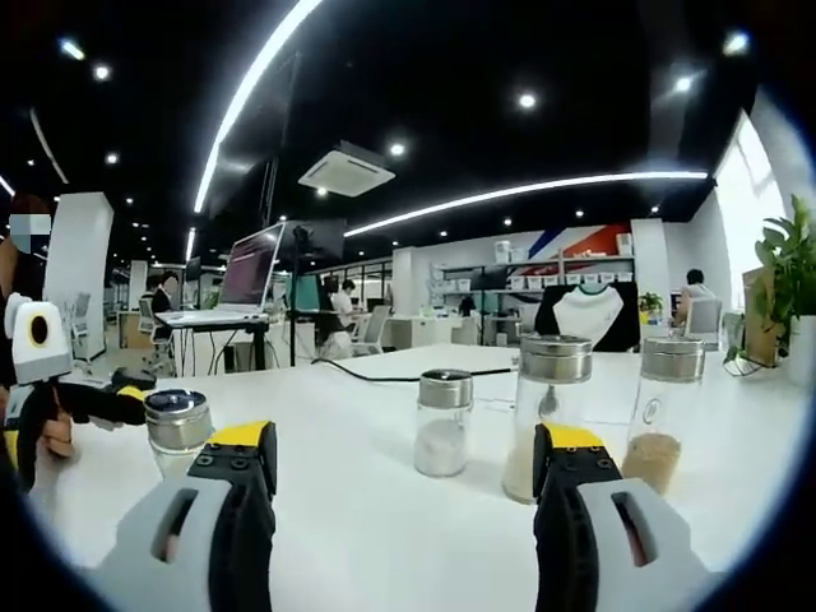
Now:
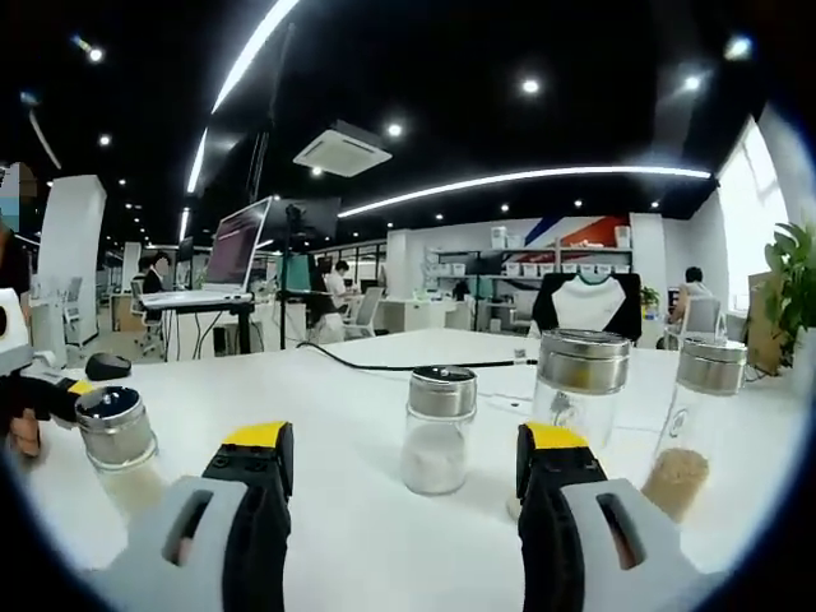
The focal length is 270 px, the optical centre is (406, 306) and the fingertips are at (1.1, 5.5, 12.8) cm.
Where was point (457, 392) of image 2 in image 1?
[456, 387]
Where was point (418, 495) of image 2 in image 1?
[428, 477]
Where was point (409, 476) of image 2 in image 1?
[421, 461]
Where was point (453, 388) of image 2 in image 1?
[453, 385]
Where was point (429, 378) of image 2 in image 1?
[433, 379]
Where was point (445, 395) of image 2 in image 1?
[447, 391]
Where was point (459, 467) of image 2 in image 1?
[462, 452]
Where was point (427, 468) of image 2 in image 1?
[436, 454]
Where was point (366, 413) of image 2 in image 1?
[380, 417]
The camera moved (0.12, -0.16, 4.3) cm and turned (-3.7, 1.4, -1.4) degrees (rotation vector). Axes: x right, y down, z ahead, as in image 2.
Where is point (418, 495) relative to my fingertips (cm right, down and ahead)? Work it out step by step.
Same point in image 1: (428, 477)
Lens distortion: too large to triangulate
Depth by eye: about 15.4 cm
Right of the camera: about 0.9 cm
Down from the camera: about 13.2 cm
Offset = (right, down, depth) - fingertips = (0.9, 13.2, 15.4) - (1.1, 5.5, 12.8) = (-0.2, 7.7, 2.6) cm
Is that point where the fingertips would close? no
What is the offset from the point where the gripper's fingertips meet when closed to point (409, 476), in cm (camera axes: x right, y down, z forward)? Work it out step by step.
Same point in image 1: (421, 461)
Lens distortion: large, but it has little effect on this depth
With the camera's turn undone = (421, 461) rotated by (3.7, -1.4, 1.4) degrees = (411, 439)
Disparity in y = 439 - 476 = -37 px
Pixels from centre = 439 - 306 = 133 px
Depth = (focal length * move down - pixels from centre * move ahead) / disparity = (270 * (-0.16) - 133 * 4.3) / (-37) = (-43.2 - 571.9) / (-37) = -615.1 / (-37) = 16.6 cm
Right of the camera: about 0.3 cm
Down from the camera: about 12.2 cm
Offset = (right, down, depth) - fingertips = (0.3, 12.2, 16.6) - (1.1, 5.5, 12.8) = (-0.8, 6.7, 3.8) cm
Is that point where the fingertips would close? no
